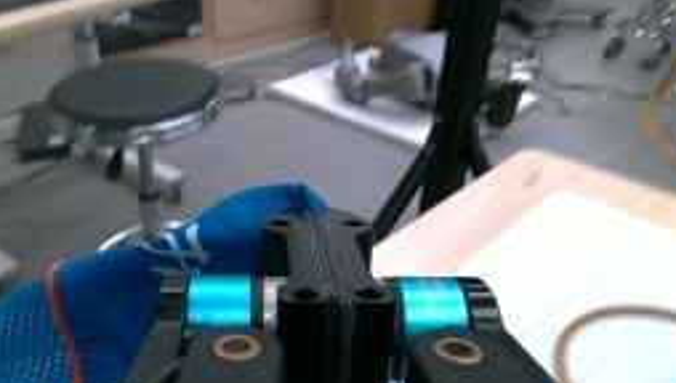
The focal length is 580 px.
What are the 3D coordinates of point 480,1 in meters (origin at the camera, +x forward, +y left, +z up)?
(1.309, -0.295, 0.403)

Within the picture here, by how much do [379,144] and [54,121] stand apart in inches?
52.71

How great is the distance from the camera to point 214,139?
2.105m

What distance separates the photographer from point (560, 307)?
18.49 inches

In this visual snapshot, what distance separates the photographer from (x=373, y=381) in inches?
3.39

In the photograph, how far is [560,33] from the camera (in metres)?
3.365

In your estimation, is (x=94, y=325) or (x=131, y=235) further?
(x=131, y=235)

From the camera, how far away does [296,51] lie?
2987mm

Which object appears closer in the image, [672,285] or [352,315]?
[352,315]

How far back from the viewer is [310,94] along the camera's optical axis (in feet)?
8.026

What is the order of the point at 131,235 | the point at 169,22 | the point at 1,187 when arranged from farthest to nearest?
the point at 169,22 → the point at 1,187 → the point at 131,235

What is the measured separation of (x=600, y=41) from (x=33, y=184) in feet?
9.487

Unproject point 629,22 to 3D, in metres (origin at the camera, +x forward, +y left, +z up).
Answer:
(3.225, -1.459, 0.852)

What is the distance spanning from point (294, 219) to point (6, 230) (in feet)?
5.658

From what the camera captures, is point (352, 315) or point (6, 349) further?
point (6, 349)

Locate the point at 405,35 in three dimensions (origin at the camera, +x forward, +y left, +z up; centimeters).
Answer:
(234.6, -25.1, 60.2)

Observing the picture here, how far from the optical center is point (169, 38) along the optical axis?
8.630ft

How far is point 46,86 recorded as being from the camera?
1669mm

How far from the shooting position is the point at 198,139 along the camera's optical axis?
2.099 meters

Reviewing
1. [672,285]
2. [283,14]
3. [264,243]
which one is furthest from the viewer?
[283,14]

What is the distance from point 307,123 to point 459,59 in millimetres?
955

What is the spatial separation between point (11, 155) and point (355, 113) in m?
1.280

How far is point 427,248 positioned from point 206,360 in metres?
0.490
